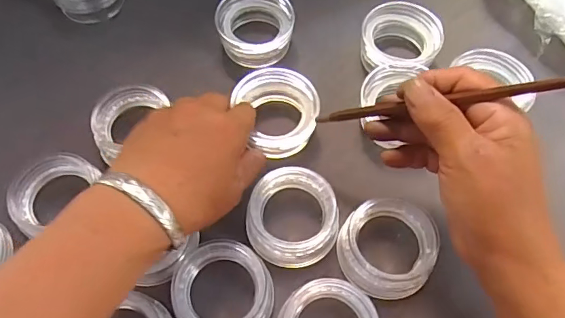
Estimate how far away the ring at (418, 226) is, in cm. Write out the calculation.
Endpoints: (335, 246), (440, 246)
True span ≈ 7.3 cm
Apparent span = 440 − 335 = 105 px
Focal length ≈ 470 px
Depth = focal length × true span / apparent span = 470 × 7.3 / 105 = 32.7 cm
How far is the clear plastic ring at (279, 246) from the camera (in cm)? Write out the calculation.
Endpoints: (292, 166), (292, 268)
True span ≈ 7.3 cm
Apparent span = 268 − 166 = 102 px
Depth = focal length × true span / apparent span = 470 × 7.3 / 102 = 33.6 cm
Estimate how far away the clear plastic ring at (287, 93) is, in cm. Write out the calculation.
Endpoints: (275, 67), (275, 159)
True span ≈ 7.4 cm
Apparent span = 159 − 67 = 92 px
Depth = focal length × true span / apparent span = 470 × 7.4 / 92 = 37.8 cm
